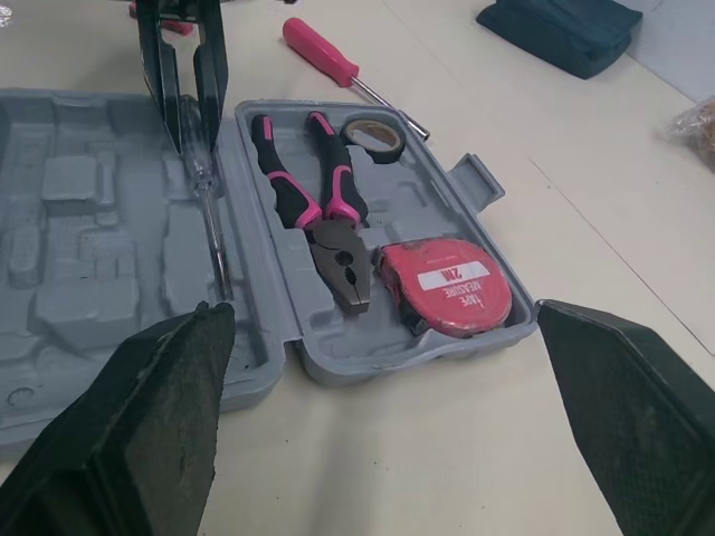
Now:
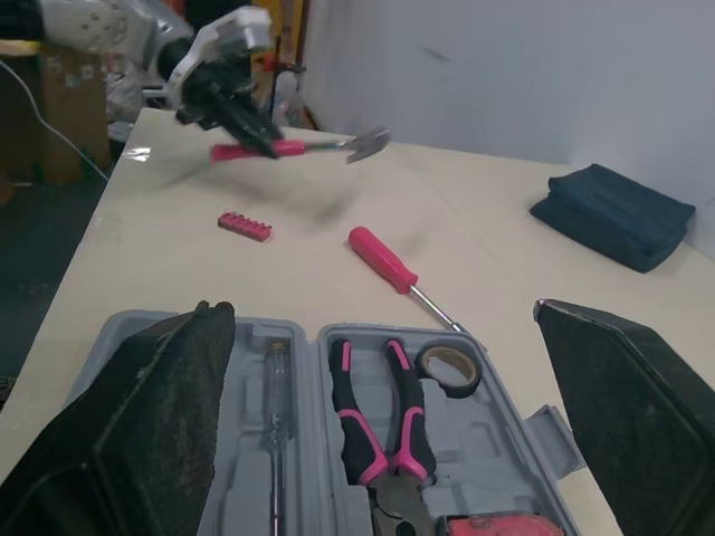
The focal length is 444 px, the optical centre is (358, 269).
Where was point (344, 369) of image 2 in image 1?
[267, 138]
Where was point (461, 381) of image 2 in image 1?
[386, 147]
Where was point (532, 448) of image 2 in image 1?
[455, 192]
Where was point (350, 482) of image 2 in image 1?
[286, 227]
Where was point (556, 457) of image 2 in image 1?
[477, 194]
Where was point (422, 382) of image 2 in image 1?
[348, 148]
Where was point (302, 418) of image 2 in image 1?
[229, 177]
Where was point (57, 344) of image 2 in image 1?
out of view
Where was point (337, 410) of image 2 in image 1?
[266, 173]
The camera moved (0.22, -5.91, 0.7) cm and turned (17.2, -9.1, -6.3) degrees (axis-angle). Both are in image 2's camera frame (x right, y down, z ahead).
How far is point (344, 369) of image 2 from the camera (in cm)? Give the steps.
Match in image 1: (267, 138)
Lens distortion: small
With the camera's turn undone = (267, 138) rotated by (-17.2, 9.1, 6.3) degrees = (348, 271)
Parallax in y = 271 - 369 = -98 px
Pixels from centre = 271 - 269 = 2 px
Depth = (focal length × move down - pixels from centre × move ahead) / parallax = (444 × (-5.91) - 2 × 0.7) / (-98) = (-2624.04 - 1.4) / (-98) = -2625.44 / (-98) = 26.8 cm
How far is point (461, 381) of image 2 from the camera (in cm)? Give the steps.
Match in image 1: (386, 147)
Lens distortion: small
With the camera's turn undone = (386, 147) rotated by (-17.2, 9.1, 6.3) degrees = (462, 290)
Parallax in y = 290 - 381 = -91 px
Pixels from centre = 290 - 269 = 21 px
Depth = (focal length × move down - pixels from centre × move ahead) / parallax = (444 × (-5.91) - 21 × 0.7) / (-91) = (-2624.04 - 14.7) / (-91) = -2638.74 / (-91) = 29.0 cm
